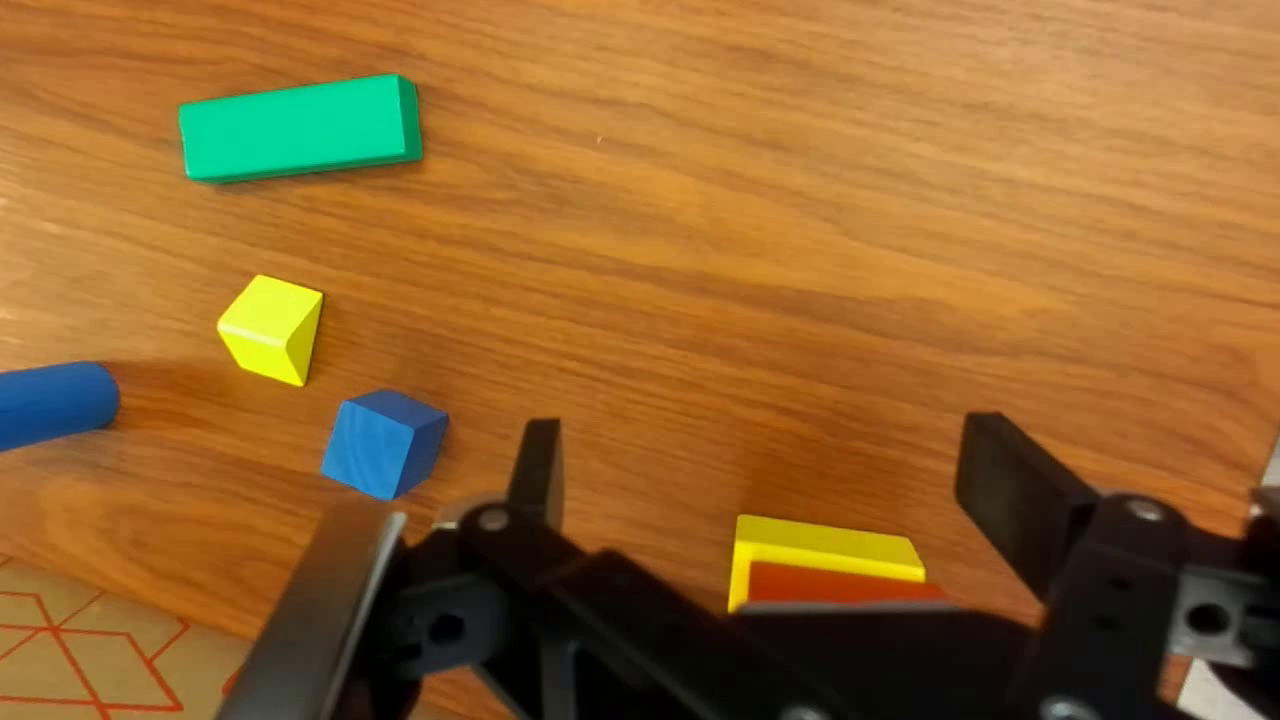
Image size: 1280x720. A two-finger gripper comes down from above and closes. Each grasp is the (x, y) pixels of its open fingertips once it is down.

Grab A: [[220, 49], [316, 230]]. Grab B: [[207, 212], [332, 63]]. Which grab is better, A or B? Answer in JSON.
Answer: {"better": "A", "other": "slips"}

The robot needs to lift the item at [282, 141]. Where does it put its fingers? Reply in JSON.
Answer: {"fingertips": [[299, 64], [316, 203]]}

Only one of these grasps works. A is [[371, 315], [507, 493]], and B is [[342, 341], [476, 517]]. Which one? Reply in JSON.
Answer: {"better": "B", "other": "slips"}

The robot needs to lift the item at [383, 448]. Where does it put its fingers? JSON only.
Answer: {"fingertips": [[354, 493], [434, 372]]}

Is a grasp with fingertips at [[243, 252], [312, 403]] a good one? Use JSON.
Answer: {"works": false, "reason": "slips"}

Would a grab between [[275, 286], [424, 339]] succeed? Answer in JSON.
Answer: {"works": false, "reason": "slips"}

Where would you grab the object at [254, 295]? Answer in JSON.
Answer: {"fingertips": [[207, 304], [350, 353]]}

